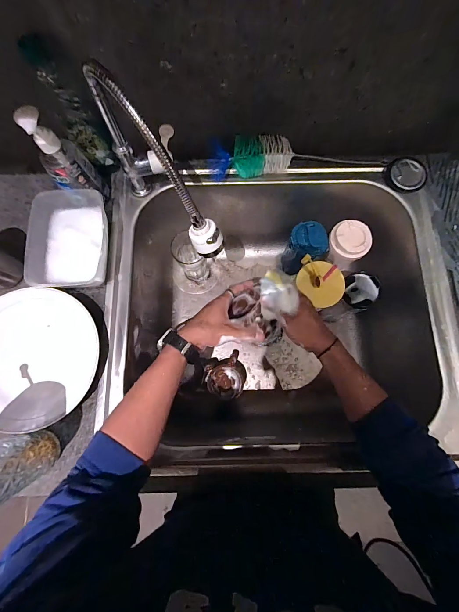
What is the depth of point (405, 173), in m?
0.54
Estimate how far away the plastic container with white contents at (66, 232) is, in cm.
49.6
